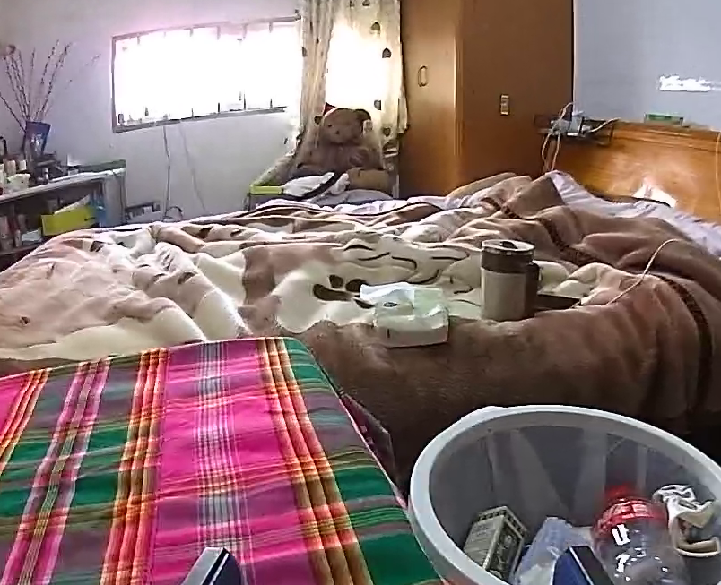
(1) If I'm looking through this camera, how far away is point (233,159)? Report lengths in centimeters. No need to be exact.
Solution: It's roughly 274 centimeters from the lens.
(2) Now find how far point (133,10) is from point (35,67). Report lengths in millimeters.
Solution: Just about 564 millimeters.
